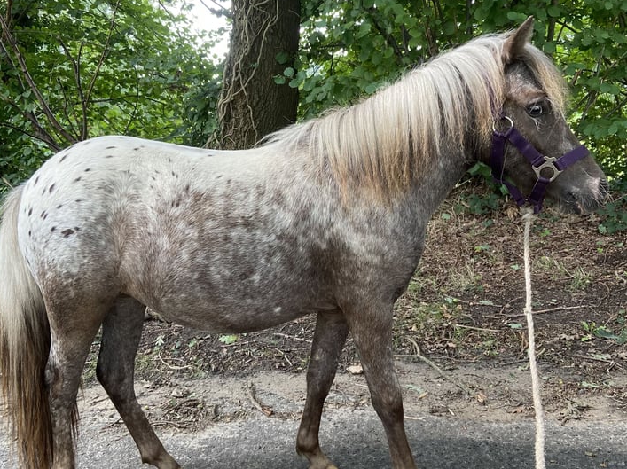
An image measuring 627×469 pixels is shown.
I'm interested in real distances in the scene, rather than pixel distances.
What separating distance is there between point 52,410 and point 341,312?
141cm

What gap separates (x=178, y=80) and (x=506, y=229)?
427cm

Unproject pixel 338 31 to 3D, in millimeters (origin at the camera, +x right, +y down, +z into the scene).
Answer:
(216, -1766, 4080)

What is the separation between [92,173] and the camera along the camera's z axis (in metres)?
2.07

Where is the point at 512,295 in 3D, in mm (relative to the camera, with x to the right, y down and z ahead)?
(1913, 588, 4545)

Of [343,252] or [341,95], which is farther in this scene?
[341,95]

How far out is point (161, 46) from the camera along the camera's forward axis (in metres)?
6.31

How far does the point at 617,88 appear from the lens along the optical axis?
4028 mm

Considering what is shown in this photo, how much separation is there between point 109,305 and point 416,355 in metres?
2.42

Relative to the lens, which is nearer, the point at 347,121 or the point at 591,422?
the point at 347,121

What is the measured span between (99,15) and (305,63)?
312 centimetres

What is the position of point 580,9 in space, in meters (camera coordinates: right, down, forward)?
(2.80, -2.36, 4.89)

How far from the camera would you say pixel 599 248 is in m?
5.15

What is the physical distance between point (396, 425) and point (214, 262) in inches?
43.6

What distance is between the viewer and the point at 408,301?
178 inches

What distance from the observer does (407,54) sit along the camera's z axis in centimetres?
478

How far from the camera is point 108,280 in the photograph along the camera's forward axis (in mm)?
2082

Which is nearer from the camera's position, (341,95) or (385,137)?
(385,137)

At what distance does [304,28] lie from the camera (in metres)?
4.89

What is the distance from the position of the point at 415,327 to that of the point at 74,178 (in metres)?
3.01

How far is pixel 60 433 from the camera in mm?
2213

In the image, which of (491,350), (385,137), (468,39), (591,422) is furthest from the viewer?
(468,39)

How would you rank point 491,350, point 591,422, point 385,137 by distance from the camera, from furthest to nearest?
point 491,350 > point 591,422 > point 385,137
